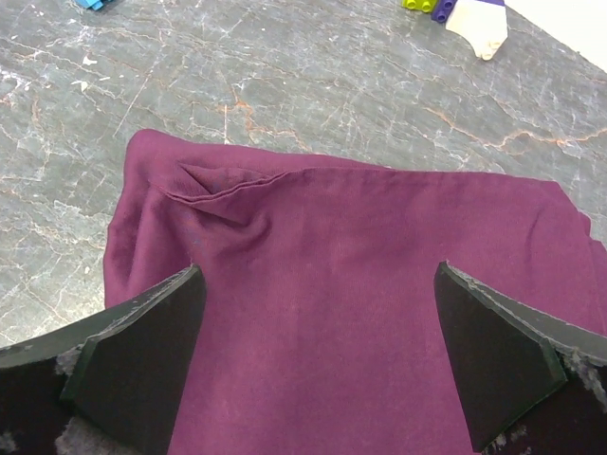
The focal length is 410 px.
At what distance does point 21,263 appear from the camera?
294mm

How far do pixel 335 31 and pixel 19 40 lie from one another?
27.5cm

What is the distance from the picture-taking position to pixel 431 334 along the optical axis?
25.0cm

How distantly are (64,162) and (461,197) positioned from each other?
29.4cm

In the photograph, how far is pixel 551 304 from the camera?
0.244 m

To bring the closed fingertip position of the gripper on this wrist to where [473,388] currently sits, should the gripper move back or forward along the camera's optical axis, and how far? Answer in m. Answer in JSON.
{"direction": "back", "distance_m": 0.040}

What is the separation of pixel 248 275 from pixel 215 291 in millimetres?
22

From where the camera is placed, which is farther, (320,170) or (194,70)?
(194,70)

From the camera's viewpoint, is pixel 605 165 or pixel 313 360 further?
pixel 605 165

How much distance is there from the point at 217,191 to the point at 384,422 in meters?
0.165

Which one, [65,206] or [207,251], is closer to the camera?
[207,251]

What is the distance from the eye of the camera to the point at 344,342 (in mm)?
245

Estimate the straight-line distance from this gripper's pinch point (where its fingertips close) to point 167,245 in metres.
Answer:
0.107

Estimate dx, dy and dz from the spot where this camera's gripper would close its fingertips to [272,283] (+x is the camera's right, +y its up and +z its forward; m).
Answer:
(-0.024, -0.017, 0.101)

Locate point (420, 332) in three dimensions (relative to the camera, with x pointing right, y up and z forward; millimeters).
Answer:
(73, -65, 250)

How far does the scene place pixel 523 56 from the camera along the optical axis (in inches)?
16.35

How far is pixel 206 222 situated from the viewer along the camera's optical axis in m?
0.236

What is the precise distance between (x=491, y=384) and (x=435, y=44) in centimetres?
39.2

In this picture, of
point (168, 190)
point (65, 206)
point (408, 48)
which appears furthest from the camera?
point (408, 48)

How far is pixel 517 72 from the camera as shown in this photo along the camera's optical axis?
1.335 ft

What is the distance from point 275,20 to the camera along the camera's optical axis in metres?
0.393

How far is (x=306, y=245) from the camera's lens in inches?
10.15

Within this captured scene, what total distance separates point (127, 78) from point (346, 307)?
0.269m

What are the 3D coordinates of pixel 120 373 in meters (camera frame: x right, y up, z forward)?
(-0.039, -0.031, 0.089)

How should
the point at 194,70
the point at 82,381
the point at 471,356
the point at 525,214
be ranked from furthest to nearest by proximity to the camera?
1. the point at 194,70
2. the point at 525,214
3. the point at 471,356
4. the point at 82,381

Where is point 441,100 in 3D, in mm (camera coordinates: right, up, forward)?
(132, 120, 383)

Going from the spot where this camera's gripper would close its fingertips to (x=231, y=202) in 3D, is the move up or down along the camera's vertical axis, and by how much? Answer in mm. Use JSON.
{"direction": "up", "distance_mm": 32}
